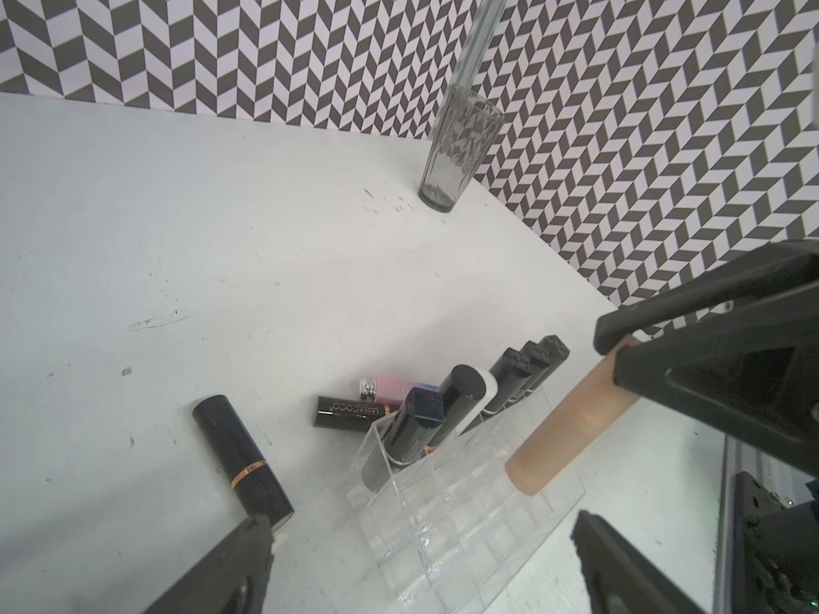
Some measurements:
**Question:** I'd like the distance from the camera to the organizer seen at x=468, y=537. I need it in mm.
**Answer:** Its depth is about 234 mm.

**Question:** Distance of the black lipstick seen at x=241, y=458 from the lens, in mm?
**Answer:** I'd estimate 196 mm.

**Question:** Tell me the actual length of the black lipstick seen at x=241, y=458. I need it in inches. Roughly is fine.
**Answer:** That's around 3 in.

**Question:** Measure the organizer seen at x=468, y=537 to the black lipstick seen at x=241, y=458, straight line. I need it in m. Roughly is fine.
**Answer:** That's roughly 0.15 m.

